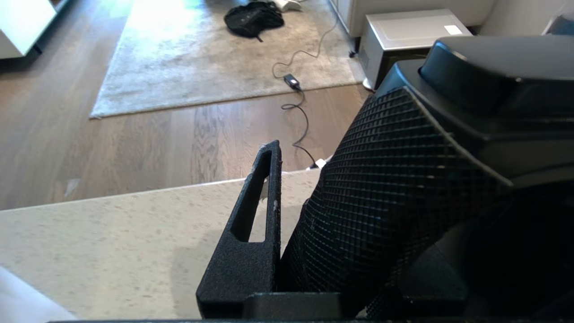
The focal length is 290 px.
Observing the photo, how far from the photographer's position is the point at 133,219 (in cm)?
28.5

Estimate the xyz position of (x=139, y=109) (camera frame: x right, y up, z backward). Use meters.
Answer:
(-0.877, 0.325, -1.687)

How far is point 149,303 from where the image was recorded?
23.8 centimetres

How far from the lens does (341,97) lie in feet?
5.517

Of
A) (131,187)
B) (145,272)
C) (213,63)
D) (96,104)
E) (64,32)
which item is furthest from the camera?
(64,32)

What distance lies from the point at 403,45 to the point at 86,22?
244.4cm

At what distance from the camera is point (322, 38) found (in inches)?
80.73

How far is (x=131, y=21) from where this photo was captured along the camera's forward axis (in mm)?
2312

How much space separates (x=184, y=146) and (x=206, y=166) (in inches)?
7.57

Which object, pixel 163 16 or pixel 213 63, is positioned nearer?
pixel 213 63

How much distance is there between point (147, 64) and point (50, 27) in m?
1.065

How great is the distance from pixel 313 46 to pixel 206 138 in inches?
40.48

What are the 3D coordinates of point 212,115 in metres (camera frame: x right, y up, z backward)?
(-0.432, 0.276, -1.640)

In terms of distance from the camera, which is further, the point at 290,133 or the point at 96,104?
the point at 96,104

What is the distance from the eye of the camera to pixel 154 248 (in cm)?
26.7

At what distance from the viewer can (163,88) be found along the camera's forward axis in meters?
1.795

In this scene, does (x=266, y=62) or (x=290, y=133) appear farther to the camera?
(x=266, y=62)

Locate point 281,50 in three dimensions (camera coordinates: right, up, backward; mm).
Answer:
(-46, 787, -1996)

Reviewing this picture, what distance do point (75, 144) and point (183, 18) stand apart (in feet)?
4.471

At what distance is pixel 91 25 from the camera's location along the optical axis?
2280mm

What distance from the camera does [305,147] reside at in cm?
147.5

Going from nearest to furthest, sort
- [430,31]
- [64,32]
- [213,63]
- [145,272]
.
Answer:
[145,272], [430,31], [213,63], [64,32]

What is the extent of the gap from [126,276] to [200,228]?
74mm
